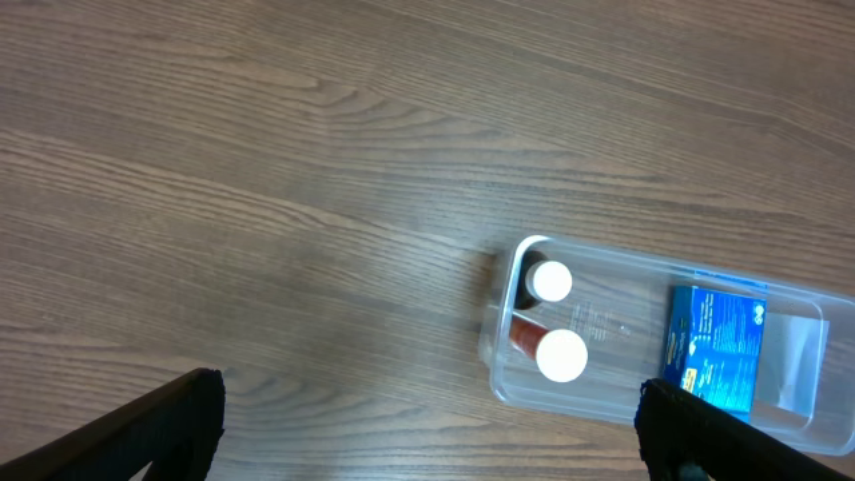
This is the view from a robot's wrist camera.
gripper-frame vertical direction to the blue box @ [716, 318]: Down.
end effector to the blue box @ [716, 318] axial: 26.7 cm.
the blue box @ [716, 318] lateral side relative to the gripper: Right.
